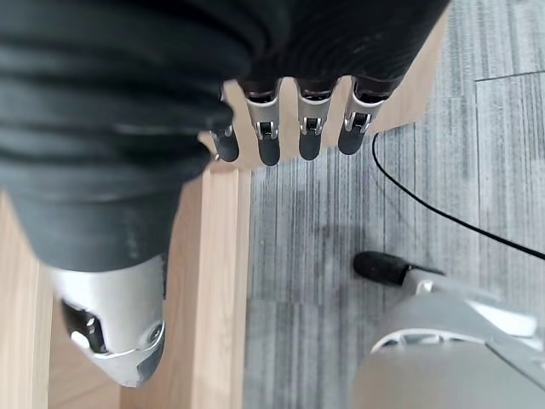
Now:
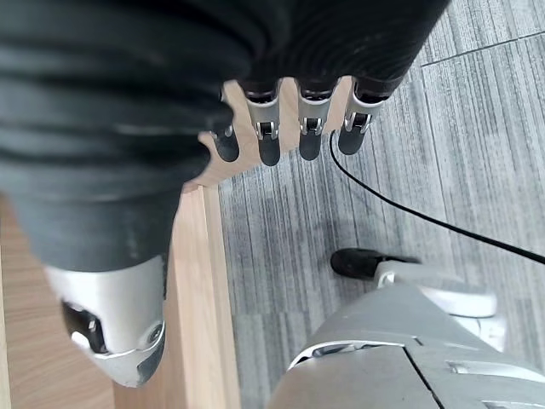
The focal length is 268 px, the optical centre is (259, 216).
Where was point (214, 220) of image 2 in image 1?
[243, 204]
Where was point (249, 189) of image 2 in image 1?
[282, 179]
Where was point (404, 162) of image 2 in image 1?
[445, 174]
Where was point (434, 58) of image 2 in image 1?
[490, 75]
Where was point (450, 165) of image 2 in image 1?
[492, 184]
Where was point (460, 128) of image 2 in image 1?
[507, 148]
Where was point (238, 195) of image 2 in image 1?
[271, 184]
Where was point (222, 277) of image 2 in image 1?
[243, 260]
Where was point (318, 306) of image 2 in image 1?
[334, 302]
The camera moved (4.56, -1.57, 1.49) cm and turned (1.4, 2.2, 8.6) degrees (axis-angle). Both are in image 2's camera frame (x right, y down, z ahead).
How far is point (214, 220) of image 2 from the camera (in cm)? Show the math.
Match in image 1: (243, 204)
Lens distortion: small
With the camera's turn undone = (243, 204) rotated by (-1.4, -2.2, -8.6) degrees = (232, 214)
Parallax in x = 232 - 214 = 18 px
Pixels from centre = 232 - 259 = -27 px
Depth = (focal length · move right - pixels from centre · move ahead) / parallax = (268 · 4.56 - (-27) · 1.49) / 18 = (1222.08 - (-40.23)) / 18 = 1262.31 / 18 = 70.1 cm
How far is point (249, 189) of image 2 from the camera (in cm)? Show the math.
Match in image 1: (282, 179)
Lens distortion: small
With the camera's turn undone = (282, 179) rotated by (-1.4, -2.2, -8.6) degrees = (266, 183)
Parallax in x = 266 - 249 = 17 px
Pixels from centre = 266 - 259 = 7 px
Depth = (focal length · move right - pixels from centre · move ahead) / parallax = (268 · 4.56 - 7 · 1.49) / 17 = (1222.08 - 10.43) / 17 = 1211.65 / 17 = 71.3 cm
